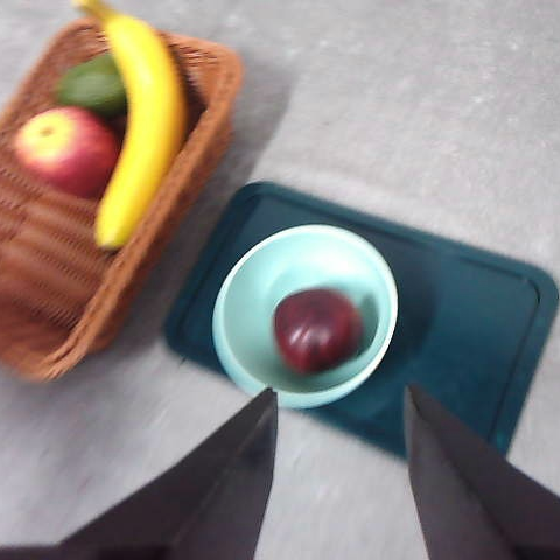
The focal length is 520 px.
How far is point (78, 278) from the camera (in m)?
0.442
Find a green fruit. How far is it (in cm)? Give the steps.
Position in the image: (93, 85)
Opposite edges: (57, 103), (121, 81)
Apparent span = √((121 − 57)² + (103 − 81)²) = 68 px
True span ≈ 5.9 cm
Distance from the camera = focal length × true span / apparent span = 520 × 5.9 / 68 = 45.1 cm
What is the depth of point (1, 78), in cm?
55.7
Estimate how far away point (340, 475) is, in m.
0.358
